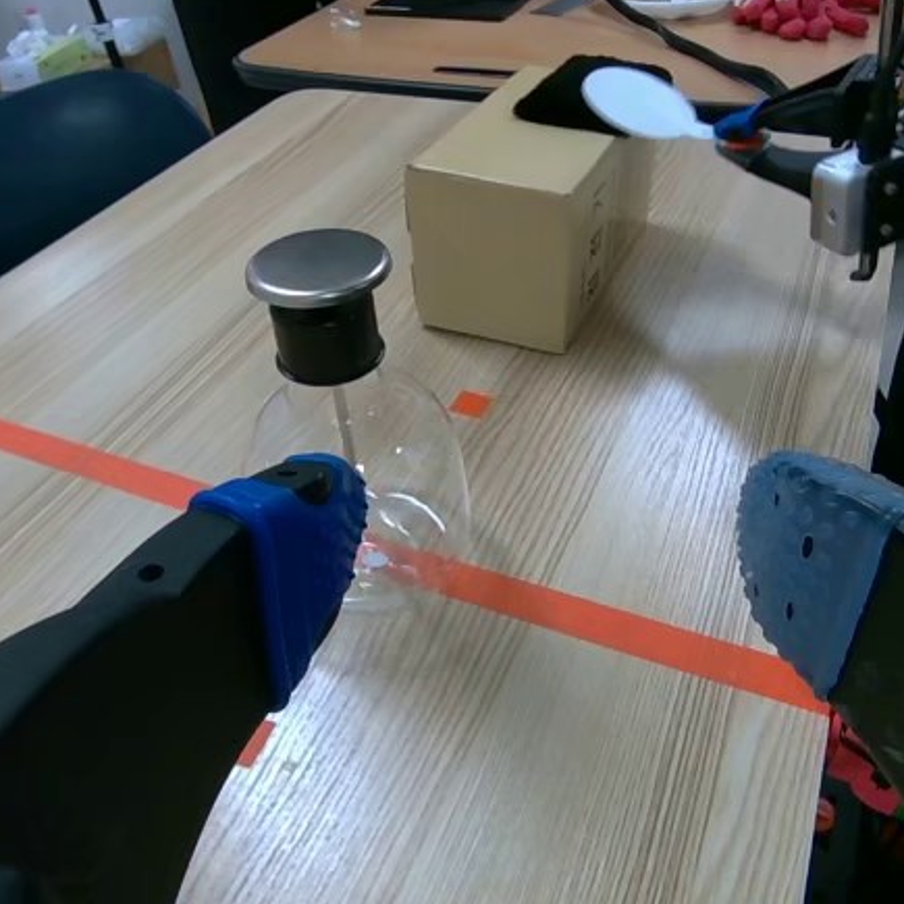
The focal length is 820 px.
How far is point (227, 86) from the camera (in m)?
1.20
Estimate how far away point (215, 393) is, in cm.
47.5
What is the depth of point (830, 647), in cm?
11.0
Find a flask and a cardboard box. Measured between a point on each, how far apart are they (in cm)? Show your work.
Flask: at (348, 406), depth ~ 30.2 cm
Cardboard box: at (524, 210), depth ~ 42.8 cm
Gap across the image ~ 13.1 cm
Depth gap = 42.8 - 30.2 = 12.6 cm
Distance = sqrt(gap across the image**2 + depth gap**2) = sqrt(13.1**2 + 12.6**2) = 18.2 cm
